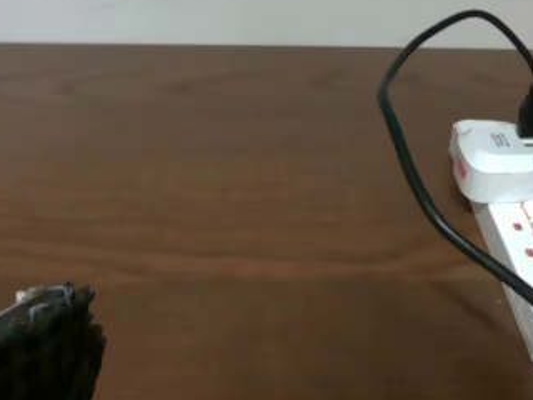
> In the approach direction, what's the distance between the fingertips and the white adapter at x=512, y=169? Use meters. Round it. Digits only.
0.22
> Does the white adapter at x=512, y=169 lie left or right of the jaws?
right
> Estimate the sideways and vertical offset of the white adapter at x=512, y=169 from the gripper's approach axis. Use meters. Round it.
right by 0.10, down by 0.08
